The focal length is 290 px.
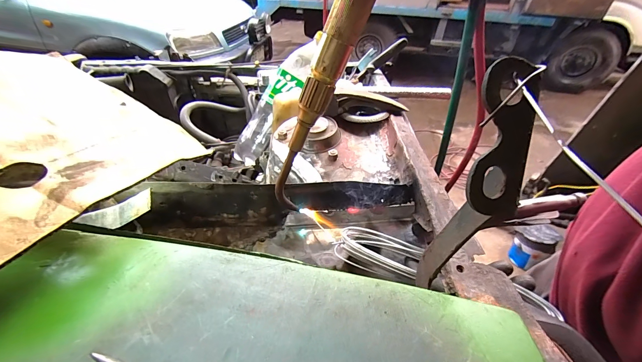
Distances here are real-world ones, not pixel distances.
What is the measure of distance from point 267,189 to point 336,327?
0.638ft

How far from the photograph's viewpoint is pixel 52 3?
2.010 metres

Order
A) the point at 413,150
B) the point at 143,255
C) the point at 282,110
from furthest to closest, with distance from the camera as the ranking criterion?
the point at 282,110 → the point at 413,150 → the point at 143,255

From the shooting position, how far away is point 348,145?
45.7cm

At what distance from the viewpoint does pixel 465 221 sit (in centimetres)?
18.6

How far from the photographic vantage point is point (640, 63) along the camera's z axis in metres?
1.330

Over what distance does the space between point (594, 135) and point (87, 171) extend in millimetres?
2194

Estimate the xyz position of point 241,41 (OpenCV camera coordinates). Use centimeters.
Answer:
(-67.9, -118.8, 248.9)

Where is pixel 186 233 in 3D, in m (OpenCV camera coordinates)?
(-0.153, 0.060, 0.333)

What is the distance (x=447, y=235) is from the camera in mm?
203

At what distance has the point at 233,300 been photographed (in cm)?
16.4

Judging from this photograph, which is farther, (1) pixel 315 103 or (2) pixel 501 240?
(2) pixel 501 240

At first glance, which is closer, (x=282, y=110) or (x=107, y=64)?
(x=282, y=110)

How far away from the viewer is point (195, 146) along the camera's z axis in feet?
0.940

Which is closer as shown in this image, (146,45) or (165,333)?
(165,333)

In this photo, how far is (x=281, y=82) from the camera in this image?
2.072 ft

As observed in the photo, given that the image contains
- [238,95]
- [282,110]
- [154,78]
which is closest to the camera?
[282,110]

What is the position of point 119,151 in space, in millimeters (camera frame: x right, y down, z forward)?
(-151, -22, 219)

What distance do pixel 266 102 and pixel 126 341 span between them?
566 mm

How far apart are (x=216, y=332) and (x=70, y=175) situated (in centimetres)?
13.8

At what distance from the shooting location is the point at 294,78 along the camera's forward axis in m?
0.632

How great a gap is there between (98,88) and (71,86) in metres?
0.021

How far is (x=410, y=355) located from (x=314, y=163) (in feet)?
1.013
